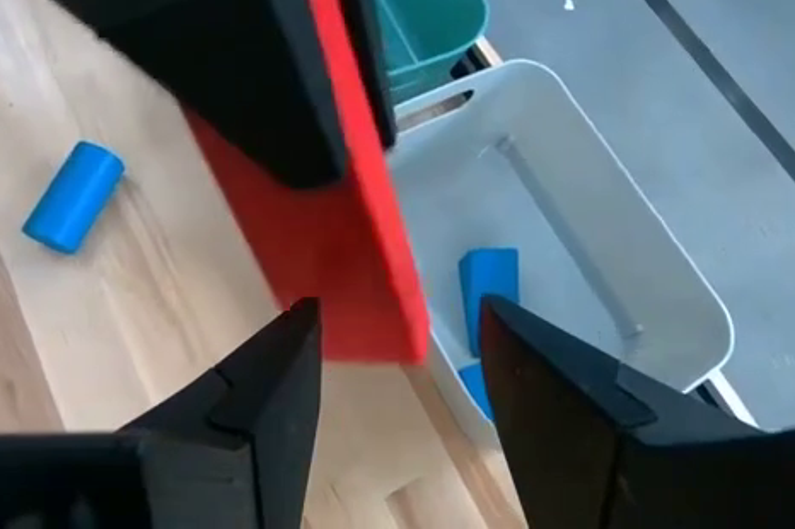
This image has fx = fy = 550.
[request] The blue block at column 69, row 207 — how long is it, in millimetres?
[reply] My estimate is 63 mm.
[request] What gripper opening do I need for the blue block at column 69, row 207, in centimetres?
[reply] Approximately 3.0 cm.
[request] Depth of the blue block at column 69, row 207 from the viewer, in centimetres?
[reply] Around 30.9 cm.
